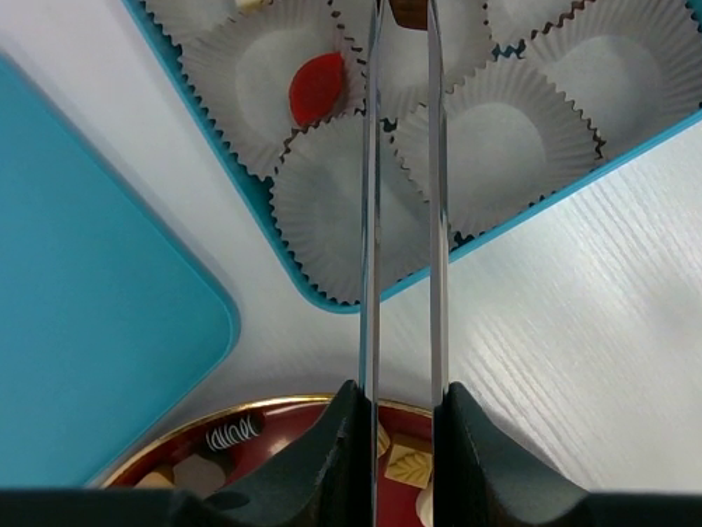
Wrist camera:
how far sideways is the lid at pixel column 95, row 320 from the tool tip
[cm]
left: 15.4
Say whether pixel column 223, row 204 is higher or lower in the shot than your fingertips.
higher
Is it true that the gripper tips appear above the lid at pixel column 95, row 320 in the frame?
no
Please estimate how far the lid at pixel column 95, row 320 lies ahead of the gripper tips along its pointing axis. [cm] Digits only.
9.7
